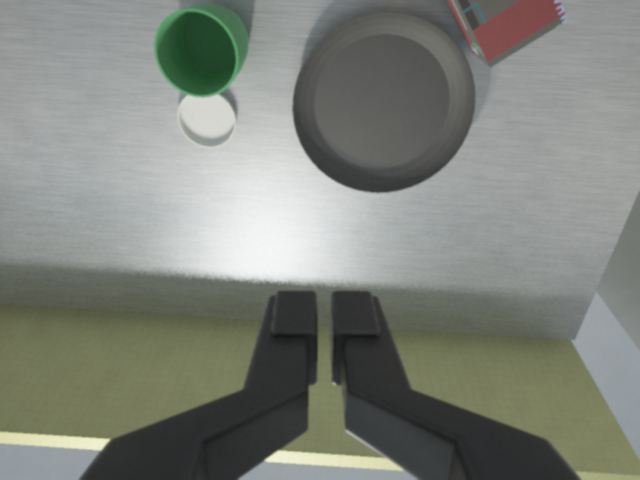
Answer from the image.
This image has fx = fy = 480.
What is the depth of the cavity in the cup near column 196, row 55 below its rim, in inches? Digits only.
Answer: 3.0
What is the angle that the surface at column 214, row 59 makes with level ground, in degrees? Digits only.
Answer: 0
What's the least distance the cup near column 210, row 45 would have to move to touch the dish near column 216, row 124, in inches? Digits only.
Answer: 0.7
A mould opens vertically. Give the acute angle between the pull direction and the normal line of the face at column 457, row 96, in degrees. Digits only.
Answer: 29
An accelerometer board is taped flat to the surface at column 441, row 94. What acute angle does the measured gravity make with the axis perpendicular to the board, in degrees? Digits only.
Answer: 0
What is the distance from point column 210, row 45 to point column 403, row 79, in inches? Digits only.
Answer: 8.0
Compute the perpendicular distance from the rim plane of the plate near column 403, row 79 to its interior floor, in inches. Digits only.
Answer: 0.7
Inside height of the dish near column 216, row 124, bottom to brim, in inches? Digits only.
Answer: 0.3
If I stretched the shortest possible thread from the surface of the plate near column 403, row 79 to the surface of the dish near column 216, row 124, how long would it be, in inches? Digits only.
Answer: 2.6
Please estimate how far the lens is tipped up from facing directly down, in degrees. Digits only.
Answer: 32
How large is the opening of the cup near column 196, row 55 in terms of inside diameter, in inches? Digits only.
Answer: 2.8
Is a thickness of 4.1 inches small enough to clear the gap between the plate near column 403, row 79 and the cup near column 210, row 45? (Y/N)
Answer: N
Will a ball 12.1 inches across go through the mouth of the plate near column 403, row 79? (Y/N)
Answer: N
